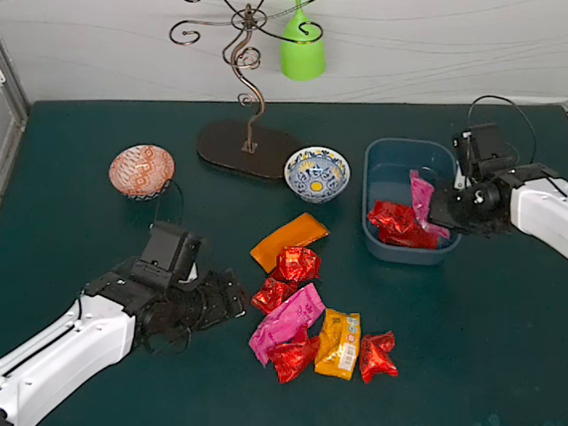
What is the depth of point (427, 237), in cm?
101.7
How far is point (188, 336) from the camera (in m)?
0.785
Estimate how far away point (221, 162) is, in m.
1.128
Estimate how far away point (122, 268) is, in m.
0.695
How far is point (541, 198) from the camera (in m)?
0.649
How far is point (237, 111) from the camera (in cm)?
106.5
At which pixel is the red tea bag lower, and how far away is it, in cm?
(294, 357), 86.7 cm
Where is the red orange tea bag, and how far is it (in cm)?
(296, 262), 96.8 cm
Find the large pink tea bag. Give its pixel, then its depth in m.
(301, 310), 0.907 m
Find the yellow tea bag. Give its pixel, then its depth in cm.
(338, 342), 87.9 cm
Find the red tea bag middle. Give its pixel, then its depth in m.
(273, 290), 0.941 m
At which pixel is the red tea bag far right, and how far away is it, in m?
(379, 353), 0.869 m
